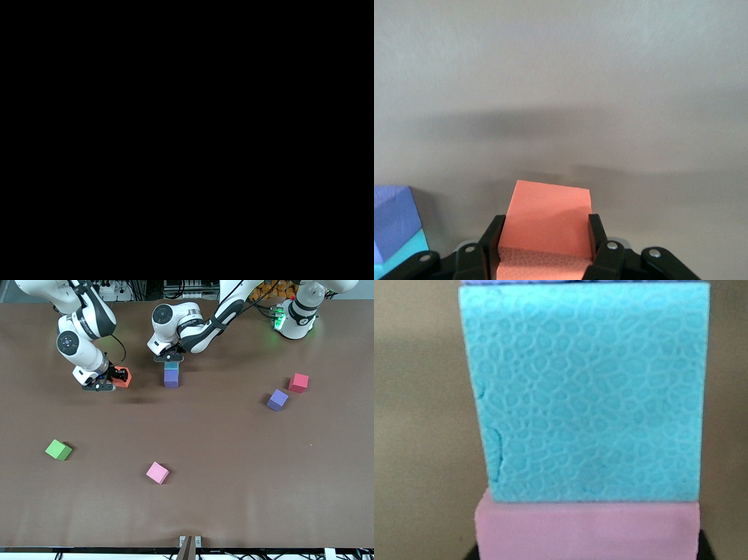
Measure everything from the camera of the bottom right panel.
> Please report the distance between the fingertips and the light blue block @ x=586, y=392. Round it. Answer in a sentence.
The gap from the gripper tips to the light blue block @ x=586, y=392 is around 4 inches.
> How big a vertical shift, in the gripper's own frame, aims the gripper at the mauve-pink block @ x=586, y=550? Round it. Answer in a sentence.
According to the wrist camera, the mauve-pink block @ x=586, y=550 sits relative to the claw's center line at 1 inch up.
